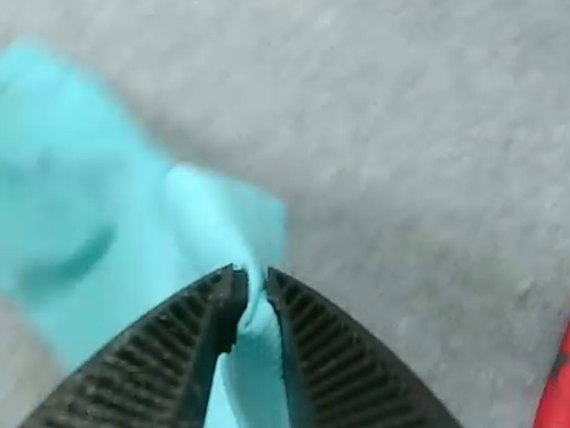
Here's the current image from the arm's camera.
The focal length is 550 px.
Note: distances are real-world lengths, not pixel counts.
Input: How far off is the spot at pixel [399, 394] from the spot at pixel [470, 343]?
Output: The distance from the spot at pixel [470, 343] to the spot at pixel [399, 394] is 220 millimetres.
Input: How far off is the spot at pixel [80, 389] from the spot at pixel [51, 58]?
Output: The distance from the spot at pixel [51, 58] to the spot at pixel [80, 389] is 293 millimetres.
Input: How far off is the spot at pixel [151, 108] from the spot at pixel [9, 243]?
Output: The distance from the spot at pixel [9, 243] to the spot at pixel [151, 108] is 108 millimetres.
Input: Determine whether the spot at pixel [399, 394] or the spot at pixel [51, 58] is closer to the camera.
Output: Between the spot at pixel [399, 394] and the spot at pixel [51, 58], the one closer to the camera is the spot at pixel [399, 394].
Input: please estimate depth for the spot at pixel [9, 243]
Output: In camera coordinates, the spot at pixel [9, 243] has a depth of 299 millimetres.
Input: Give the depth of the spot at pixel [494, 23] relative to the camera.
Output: The spot at pixel [494, 23] sits 331 millimetres from the camera.
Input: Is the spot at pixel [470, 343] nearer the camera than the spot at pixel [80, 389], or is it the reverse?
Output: In the depth comparison of the spot at pixel [470, 343] and the spot at pixel [80, 389], the closer one is the spot at pixel [80, 389].
